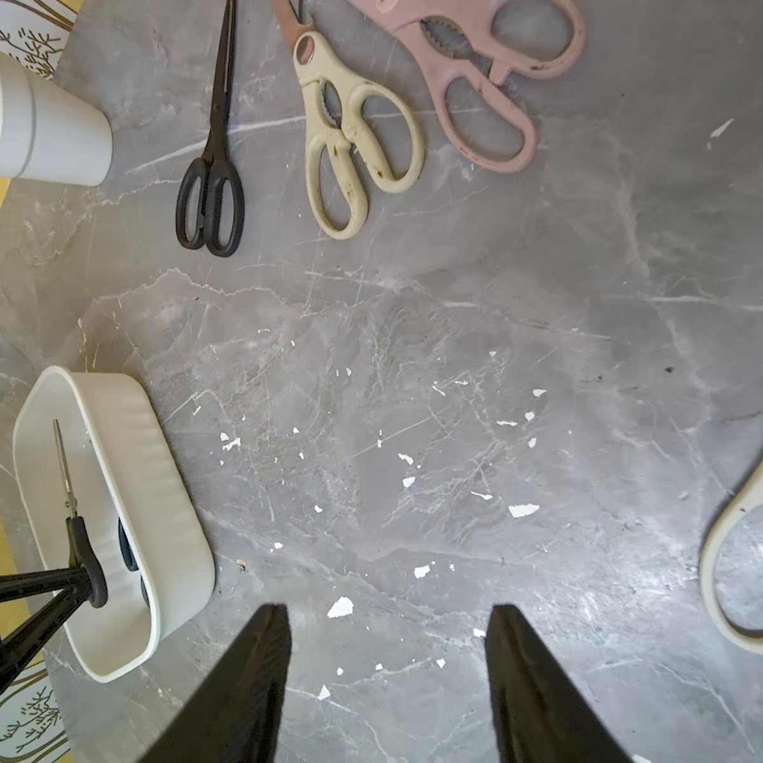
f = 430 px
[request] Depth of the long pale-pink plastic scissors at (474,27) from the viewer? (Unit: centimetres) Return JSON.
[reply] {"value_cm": 22.6}
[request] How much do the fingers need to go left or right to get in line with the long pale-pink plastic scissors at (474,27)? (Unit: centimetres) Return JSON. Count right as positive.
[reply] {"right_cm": 5.0}
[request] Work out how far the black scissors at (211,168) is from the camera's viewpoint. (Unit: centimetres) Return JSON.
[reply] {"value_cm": 33.3}
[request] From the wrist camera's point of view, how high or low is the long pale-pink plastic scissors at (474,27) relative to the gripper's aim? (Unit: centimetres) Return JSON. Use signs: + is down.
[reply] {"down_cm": -14.4}
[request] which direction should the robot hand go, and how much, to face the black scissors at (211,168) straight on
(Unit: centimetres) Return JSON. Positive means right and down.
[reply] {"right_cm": -13.0, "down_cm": -7.9}
